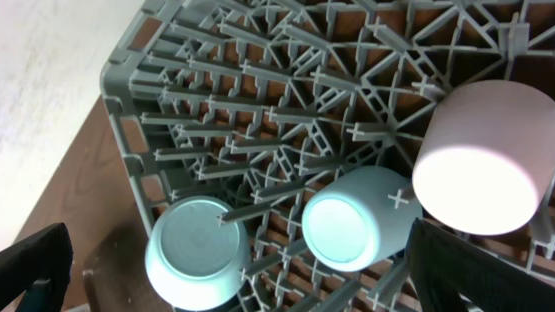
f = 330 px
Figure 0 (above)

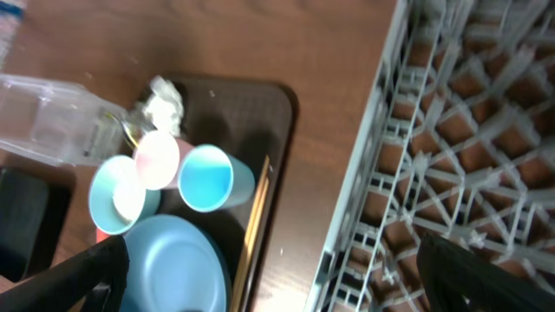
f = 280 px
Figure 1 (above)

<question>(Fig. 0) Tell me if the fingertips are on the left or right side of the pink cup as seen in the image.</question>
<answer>left</answer>
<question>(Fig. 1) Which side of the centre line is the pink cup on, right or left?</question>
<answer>left</answer>
